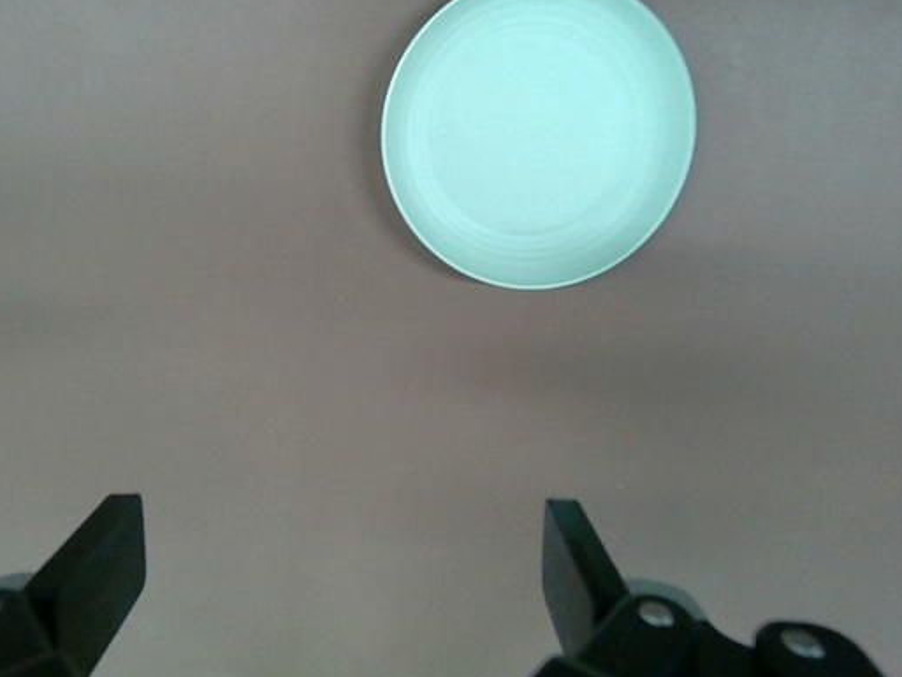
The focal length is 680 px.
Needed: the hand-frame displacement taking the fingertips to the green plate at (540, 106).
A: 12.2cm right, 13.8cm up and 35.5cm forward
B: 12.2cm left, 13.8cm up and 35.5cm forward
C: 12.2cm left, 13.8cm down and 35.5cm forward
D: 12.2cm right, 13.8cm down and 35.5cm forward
A

